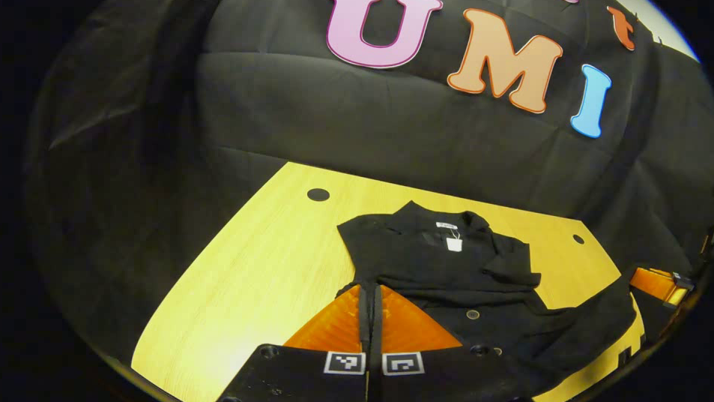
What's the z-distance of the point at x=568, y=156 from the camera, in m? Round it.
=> 0.42 meters
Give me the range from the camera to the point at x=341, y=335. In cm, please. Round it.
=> 9 centimeters
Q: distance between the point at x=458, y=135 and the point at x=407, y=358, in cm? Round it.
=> 48 centimeters
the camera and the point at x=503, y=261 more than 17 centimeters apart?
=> yes
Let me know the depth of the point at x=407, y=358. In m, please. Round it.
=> 0.07 meters
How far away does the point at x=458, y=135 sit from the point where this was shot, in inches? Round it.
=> 18 inches
